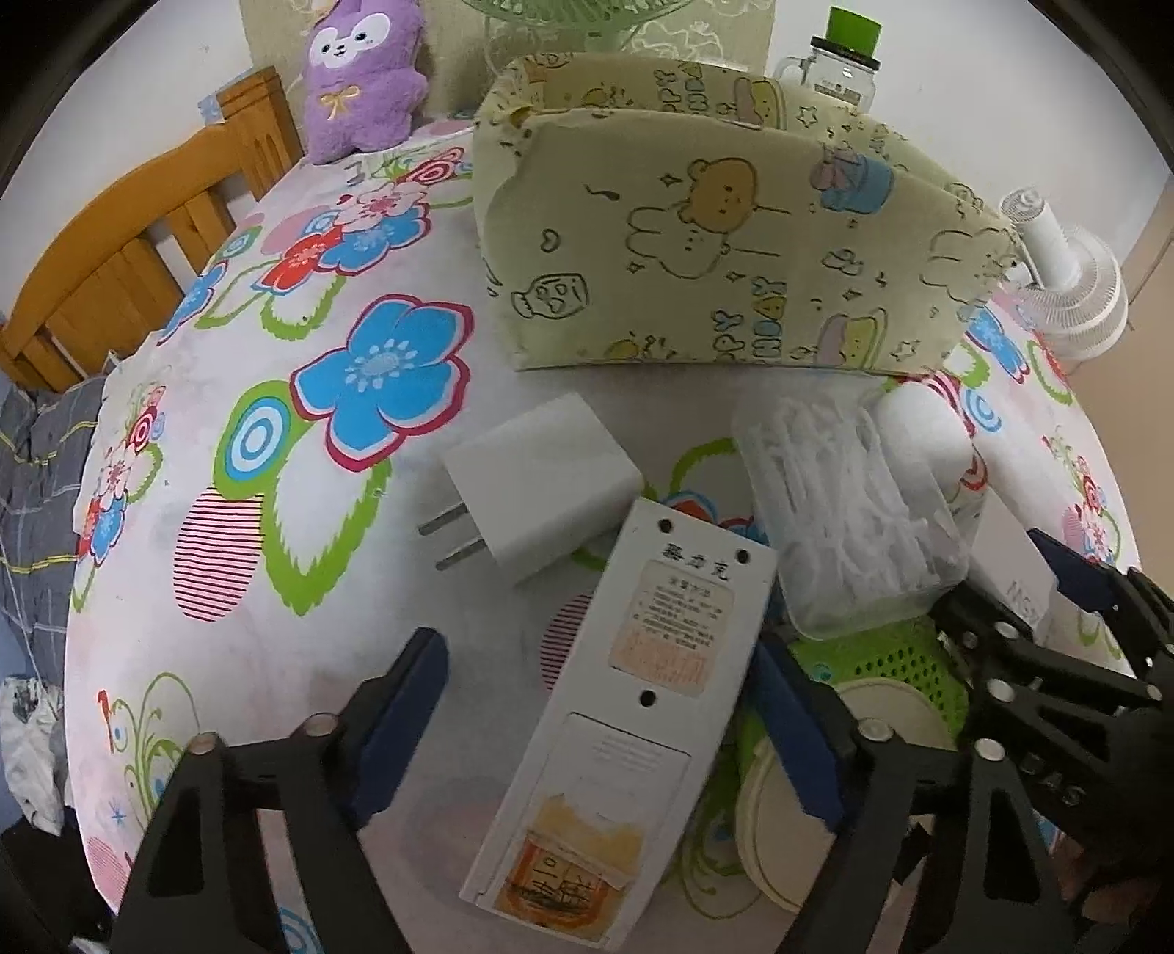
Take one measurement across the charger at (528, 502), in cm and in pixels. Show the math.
Physical size ≈ 4.2 cm
Endpoints: (488, 431), (559, 558)
Apparent size = √((559 - 488)² + (558 - 431)²) = 145 px
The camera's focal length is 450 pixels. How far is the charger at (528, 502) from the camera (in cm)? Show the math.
Distance from the camera = focal length × physical size / apparent size = 450 × 4.2 / 145 = 13.0 cm
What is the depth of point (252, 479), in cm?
14.8
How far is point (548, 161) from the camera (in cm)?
8.5
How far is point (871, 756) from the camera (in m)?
0.060
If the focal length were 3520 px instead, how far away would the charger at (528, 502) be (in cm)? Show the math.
Distance from the camera = focal length × physical size / apparent size = 3520 × 4.2 / 145 = 102.0 cm
